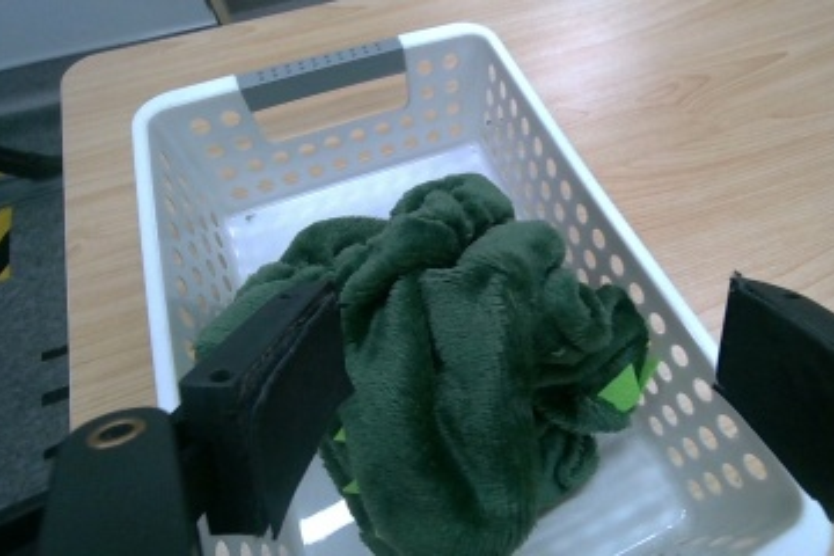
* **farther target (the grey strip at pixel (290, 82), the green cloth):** The grey strip
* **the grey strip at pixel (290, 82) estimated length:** 8 centimetres
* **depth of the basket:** 20 centimetres
